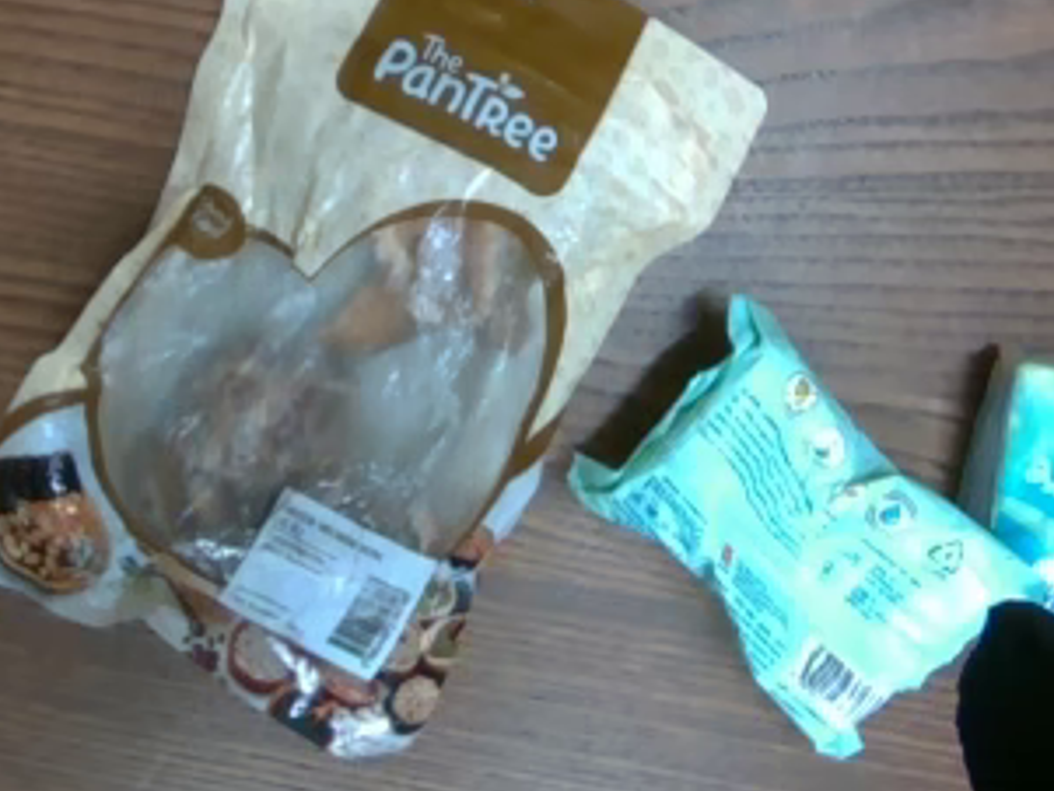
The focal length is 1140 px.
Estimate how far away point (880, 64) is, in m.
0.334
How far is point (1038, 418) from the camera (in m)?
0.307
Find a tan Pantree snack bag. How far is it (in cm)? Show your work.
Position in the image: (467, 138)
Endpoints: (155, 214), (555, 417)
Apparent span = √((555 − 155)² + (417 − 214)²) = 449 px
Real span ≈ 13.0 cm
Depth = focal length × real span / apparent span = 1140 × 13.0 / 449 = 33.0 cm
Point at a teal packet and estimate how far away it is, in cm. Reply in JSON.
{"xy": [856, 575], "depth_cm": 31.0}
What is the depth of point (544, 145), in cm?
30.8
